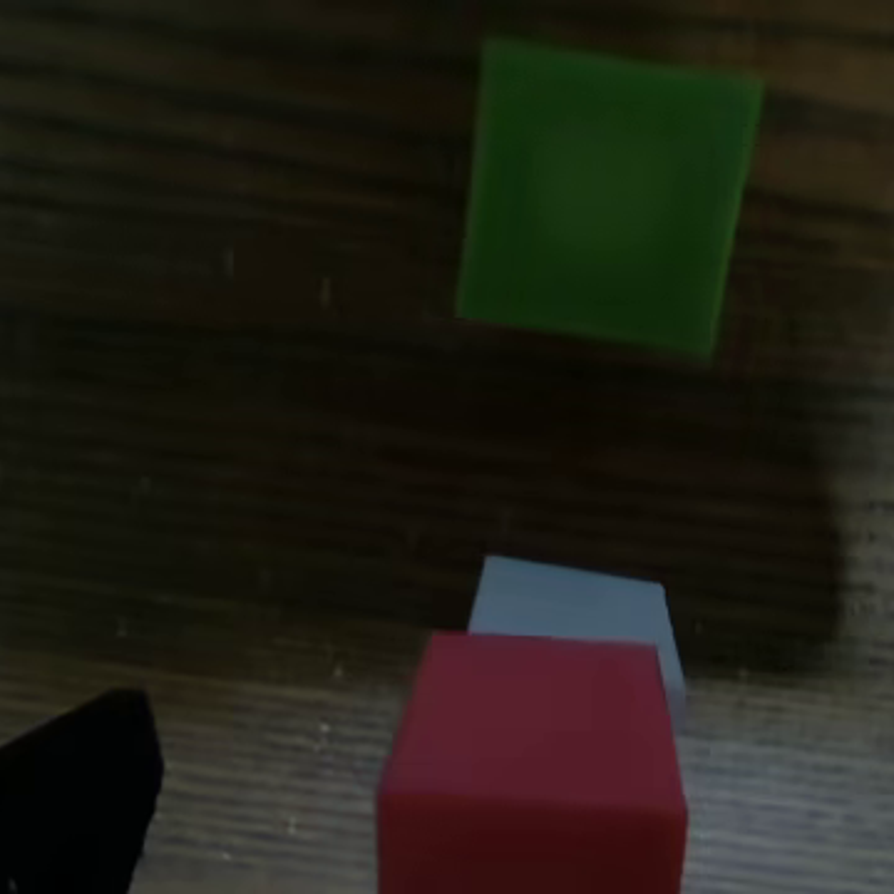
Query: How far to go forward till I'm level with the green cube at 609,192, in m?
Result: 0.009
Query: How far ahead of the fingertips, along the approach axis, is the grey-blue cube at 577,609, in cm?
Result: 1.9
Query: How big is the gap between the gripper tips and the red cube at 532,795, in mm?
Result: 32
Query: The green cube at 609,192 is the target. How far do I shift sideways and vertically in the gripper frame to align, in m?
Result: 0.006 right / 0.063 up
